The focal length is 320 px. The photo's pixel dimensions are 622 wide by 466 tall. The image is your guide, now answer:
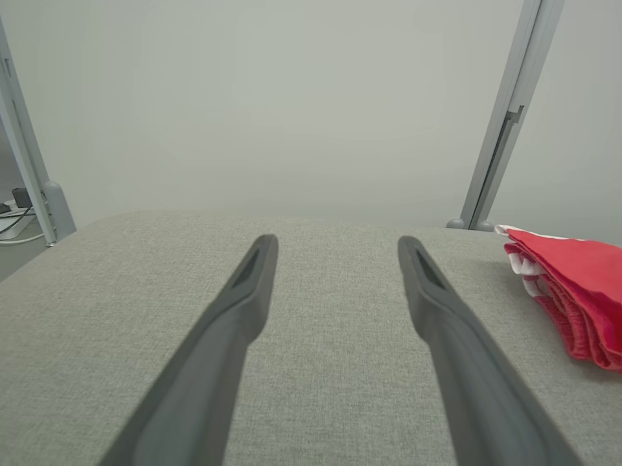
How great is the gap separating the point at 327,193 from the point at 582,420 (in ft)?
1.99

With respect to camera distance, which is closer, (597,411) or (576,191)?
(597,411)

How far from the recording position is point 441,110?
1.996ft

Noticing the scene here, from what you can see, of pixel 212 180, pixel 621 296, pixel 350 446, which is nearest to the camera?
pixel 350 446

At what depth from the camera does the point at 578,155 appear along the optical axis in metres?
0.61

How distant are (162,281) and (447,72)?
59.0 cm

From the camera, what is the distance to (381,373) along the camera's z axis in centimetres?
22.4

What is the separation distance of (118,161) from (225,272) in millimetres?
601

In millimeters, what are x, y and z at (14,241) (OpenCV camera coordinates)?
(-1007, 27, 1163)

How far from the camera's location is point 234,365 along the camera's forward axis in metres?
0.07

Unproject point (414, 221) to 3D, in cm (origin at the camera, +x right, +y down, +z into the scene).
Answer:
(24.9, -3.0, 74.3)

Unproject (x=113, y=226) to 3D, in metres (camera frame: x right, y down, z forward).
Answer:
(-0.254, -0.009, 0.439)

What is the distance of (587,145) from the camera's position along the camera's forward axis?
1.952ft

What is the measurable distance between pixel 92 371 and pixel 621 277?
425 millimetres

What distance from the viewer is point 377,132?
0.65 metres

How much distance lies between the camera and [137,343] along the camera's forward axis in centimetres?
25.6

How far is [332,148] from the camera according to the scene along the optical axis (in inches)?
26.81

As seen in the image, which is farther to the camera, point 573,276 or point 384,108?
point 384,108

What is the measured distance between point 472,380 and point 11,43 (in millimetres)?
966

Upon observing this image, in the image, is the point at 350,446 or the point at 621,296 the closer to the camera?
the point at 350,446

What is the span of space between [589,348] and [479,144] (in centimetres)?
52.2

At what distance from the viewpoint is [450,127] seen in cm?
62.2

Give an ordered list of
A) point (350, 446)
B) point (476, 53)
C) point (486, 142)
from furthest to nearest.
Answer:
point (486, 142) → point (476, 53) → point (350, 446)
